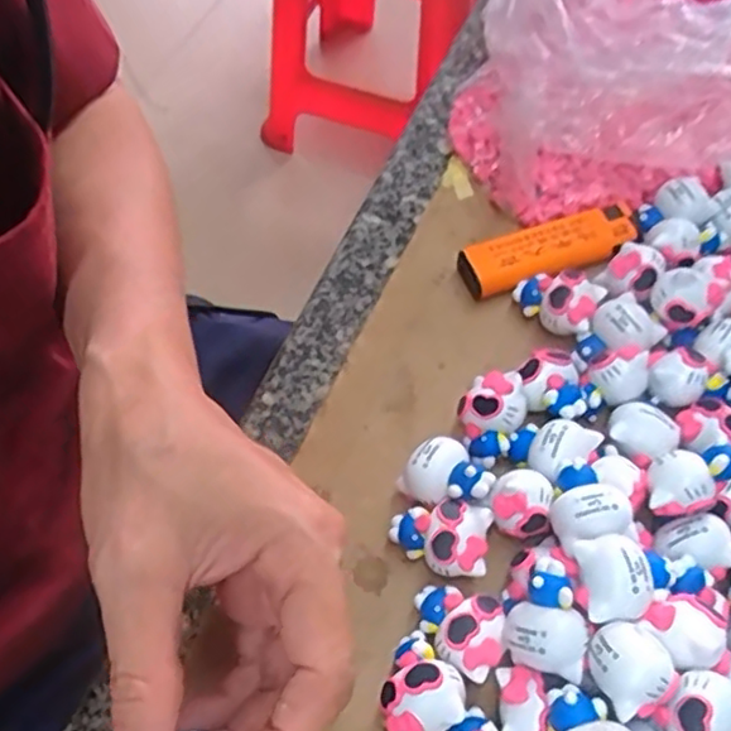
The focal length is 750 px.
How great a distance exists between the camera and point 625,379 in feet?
0.938

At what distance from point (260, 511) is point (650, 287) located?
198 mm

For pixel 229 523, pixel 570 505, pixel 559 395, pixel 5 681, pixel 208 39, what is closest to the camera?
pixel 229 523

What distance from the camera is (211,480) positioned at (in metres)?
0.206

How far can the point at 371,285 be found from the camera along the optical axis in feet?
1.124

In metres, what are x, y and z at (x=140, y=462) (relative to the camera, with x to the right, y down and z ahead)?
(-0.062, 0.027, 0.202)

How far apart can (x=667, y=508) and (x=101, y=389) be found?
18.8 centimetres

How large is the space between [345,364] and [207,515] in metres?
0.124

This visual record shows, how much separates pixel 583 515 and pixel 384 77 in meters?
1.508

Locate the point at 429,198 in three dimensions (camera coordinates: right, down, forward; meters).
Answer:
(0.031, -0.078, 0.370)

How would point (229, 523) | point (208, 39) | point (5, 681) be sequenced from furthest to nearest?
point (208, 39) > point (5, 681) > point (229, 523)

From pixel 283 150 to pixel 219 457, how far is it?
1251mm

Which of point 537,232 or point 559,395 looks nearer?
point 559,395

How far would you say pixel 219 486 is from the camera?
20.5 centimetres

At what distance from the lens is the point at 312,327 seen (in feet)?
1.080

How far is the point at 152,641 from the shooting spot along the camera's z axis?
186mm

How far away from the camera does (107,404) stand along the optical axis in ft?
0.727

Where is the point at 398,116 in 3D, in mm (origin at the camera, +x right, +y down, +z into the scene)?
(53, -400, 1282)

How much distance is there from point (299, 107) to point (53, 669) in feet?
3.736

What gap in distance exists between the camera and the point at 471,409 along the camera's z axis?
0.280 metres

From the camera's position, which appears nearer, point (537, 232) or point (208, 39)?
point (537, 232)

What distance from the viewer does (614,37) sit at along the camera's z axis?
330mm
